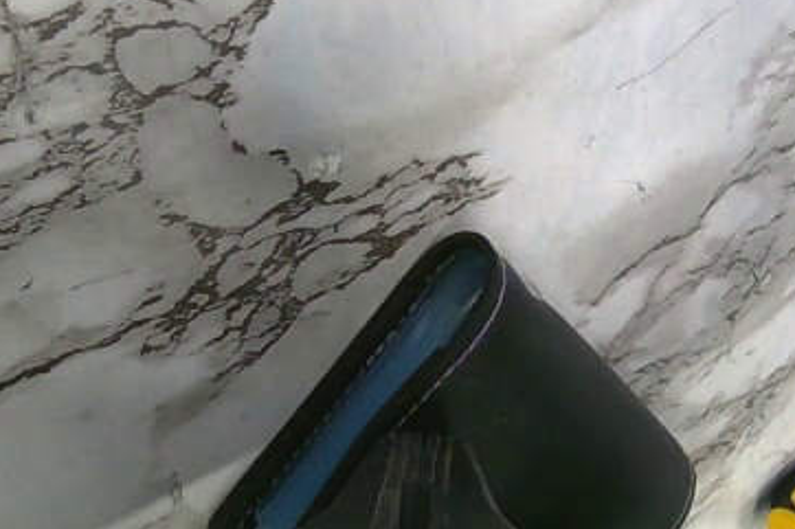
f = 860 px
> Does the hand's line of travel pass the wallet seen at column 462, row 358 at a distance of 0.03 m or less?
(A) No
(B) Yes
(B) Yes
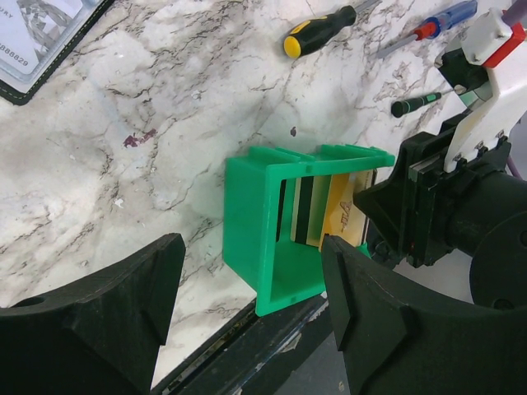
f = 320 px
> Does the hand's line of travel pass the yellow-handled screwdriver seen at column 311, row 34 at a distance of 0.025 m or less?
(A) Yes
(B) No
(B) No
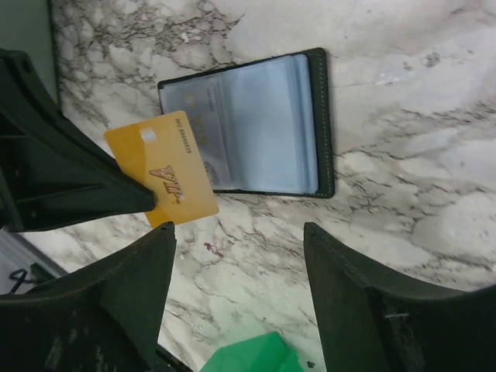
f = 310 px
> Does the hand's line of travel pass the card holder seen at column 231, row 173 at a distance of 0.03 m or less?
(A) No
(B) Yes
(A) No
